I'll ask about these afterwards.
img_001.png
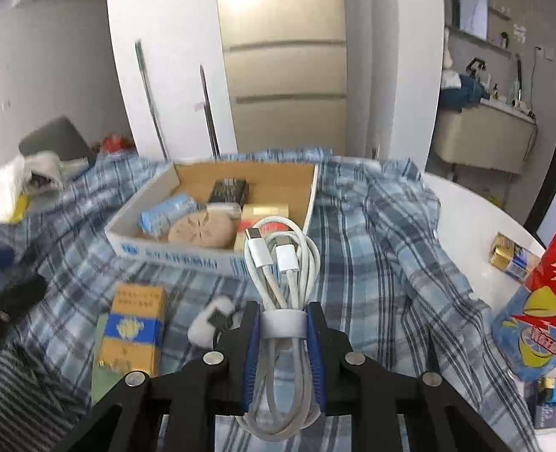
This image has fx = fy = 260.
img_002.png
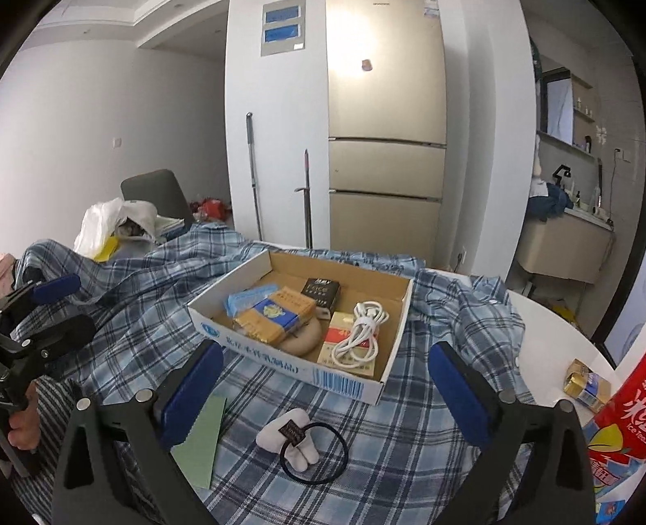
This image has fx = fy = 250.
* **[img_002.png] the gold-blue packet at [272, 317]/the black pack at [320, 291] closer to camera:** the gold-blue packet
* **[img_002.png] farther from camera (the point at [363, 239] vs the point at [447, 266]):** the point at [447, 266]
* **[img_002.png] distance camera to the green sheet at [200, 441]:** 0.157 m
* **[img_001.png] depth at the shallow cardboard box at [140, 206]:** 0.334 m
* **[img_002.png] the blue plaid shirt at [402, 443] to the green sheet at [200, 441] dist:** 0.176 m
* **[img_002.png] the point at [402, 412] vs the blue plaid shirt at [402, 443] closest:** the blue plaid shirt at [402, 443]
